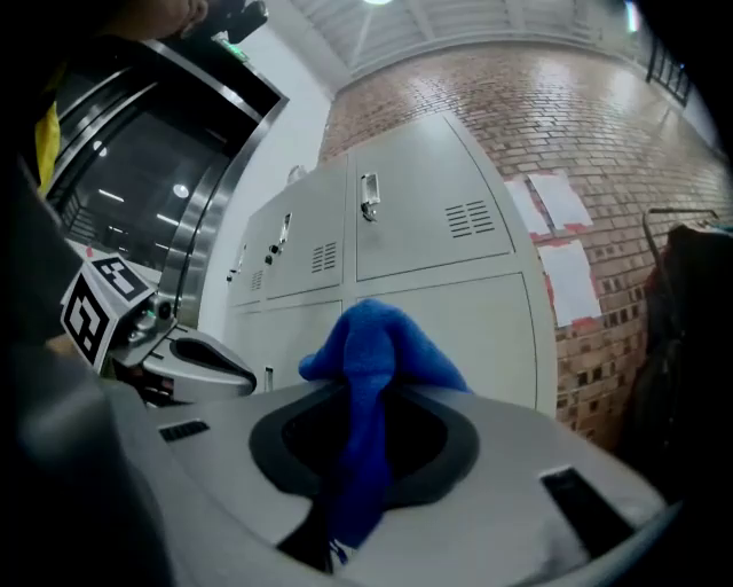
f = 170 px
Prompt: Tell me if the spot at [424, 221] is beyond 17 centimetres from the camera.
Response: Yep

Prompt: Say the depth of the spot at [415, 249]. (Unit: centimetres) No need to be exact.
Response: 28

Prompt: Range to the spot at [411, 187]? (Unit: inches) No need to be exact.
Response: 12

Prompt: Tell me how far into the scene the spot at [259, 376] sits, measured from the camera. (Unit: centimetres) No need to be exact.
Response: 40

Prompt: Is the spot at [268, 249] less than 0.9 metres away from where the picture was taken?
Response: Yep

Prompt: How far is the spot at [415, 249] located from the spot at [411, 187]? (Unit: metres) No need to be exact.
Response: 0.14

